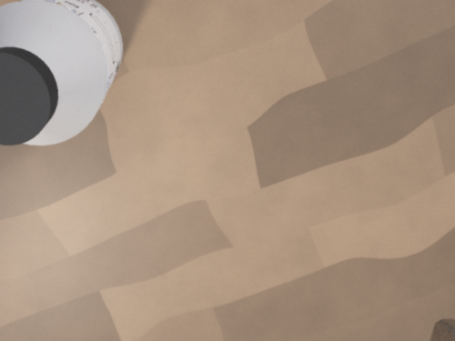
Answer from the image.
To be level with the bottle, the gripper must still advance 8 cm.
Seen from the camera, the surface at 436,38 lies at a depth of 28 cm.
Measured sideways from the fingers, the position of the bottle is 5 cm to the left.
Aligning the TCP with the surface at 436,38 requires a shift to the right.
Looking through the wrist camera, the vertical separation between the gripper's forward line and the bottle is 4 cm up.
